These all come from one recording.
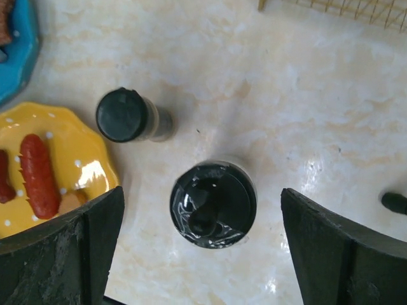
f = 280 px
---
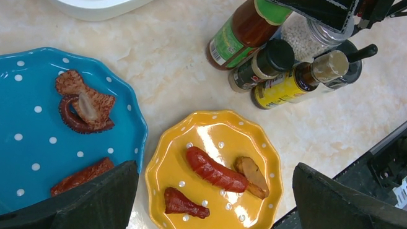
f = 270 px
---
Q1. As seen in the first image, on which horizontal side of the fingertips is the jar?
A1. Left.

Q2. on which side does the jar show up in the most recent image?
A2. Right.

